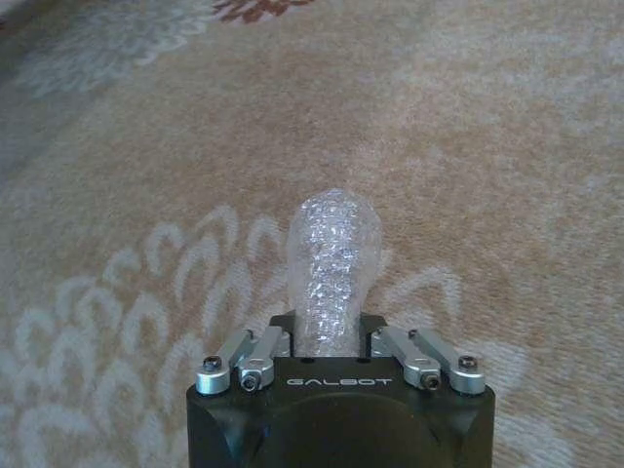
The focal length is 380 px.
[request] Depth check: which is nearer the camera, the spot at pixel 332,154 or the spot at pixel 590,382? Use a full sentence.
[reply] Measured from the camera, the closer of the spot at pixel 332,154 and the spot at pixel 590,382 is the spot at pixel 590,382.
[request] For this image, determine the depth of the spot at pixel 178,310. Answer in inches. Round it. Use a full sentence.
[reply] The photo places the spot at pixel 178,310 at a depth of 11 inches.
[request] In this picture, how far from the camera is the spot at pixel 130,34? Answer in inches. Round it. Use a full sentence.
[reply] From where the picture was taken, the spot at pixel 130,34 is about 25 inches away.
